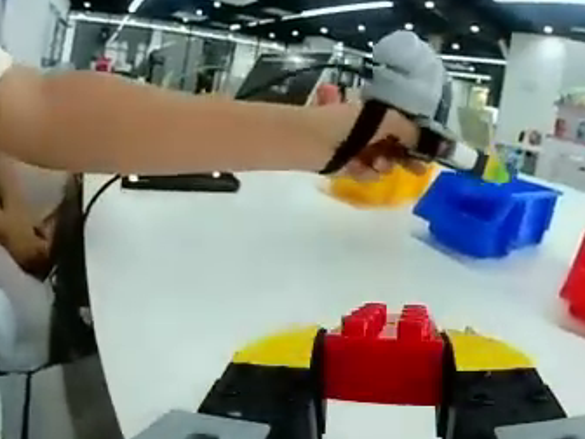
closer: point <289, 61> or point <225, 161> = point <225, 161>
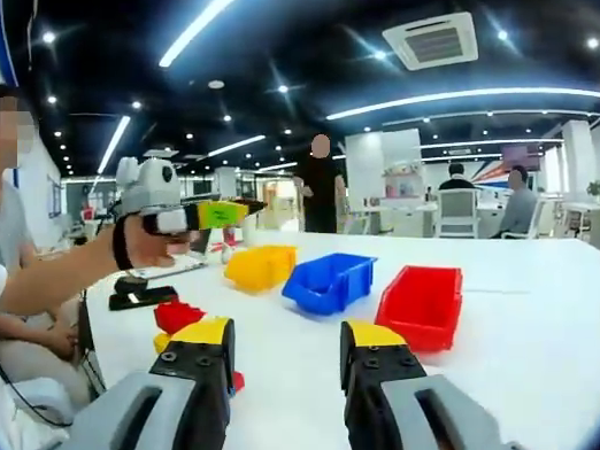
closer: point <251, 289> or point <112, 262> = point <112, 262>
